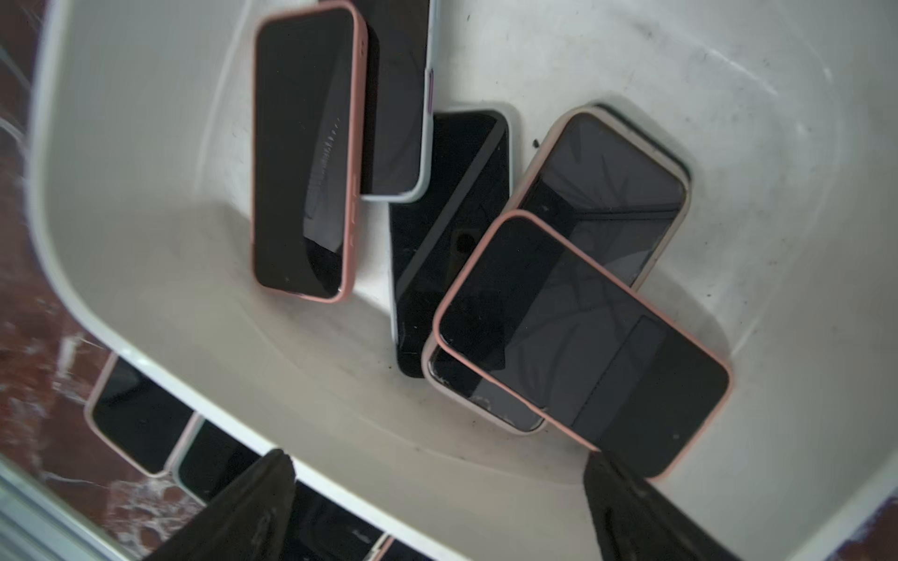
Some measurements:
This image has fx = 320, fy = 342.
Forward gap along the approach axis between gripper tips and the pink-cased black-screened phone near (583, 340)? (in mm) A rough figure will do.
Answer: Around 66 mm.
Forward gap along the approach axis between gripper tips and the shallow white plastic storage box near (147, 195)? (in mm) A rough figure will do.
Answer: Around 112 mm.
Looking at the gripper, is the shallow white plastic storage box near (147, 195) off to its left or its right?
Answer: Left.
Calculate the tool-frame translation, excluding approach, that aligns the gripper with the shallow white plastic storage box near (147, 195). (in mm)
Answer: Left: 163 mm, up: 50 mm.
